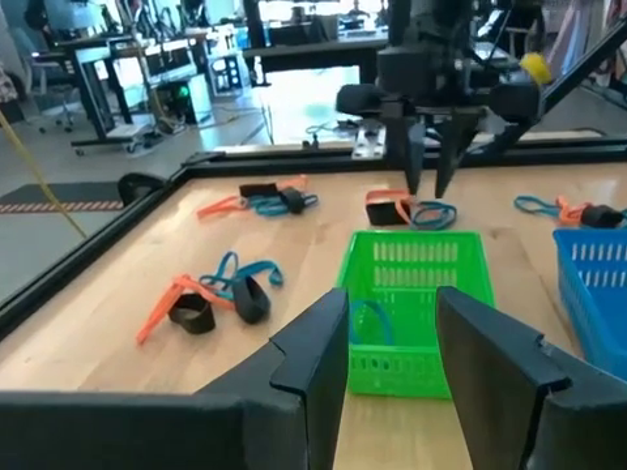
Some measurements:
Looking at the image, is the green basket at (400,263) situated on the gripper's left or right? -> Right
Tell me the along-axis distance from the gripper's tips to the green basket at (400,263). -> 10.3 in
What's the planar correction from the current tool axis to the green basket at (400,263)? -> 1.2 in to the right / 3.8 in down
